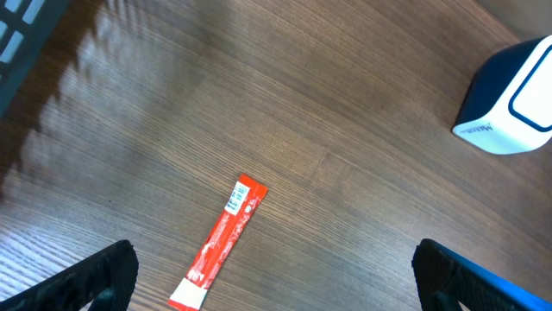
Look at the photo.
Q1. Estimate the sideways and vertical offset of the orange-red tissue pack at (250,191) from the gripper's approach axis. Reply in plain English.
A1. You'd move 2.9 cm to the left and 10.1 cm down.

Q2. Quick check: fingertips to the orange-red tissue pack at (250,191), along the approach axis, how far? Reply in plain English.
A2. The orange-red tissue pack is 19.4 cm ahead.

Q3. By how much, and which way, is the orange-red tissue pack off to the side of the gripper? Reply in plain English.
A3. 2.9 cm to the left or so.

